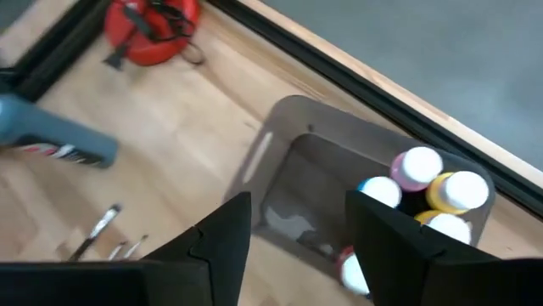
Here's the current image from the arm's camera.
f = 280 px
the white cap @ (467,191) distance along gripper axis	0.075 m
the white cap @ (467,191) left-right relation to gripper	right
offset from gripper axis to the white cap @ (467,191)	0.123 m to the right, 0.037 m down
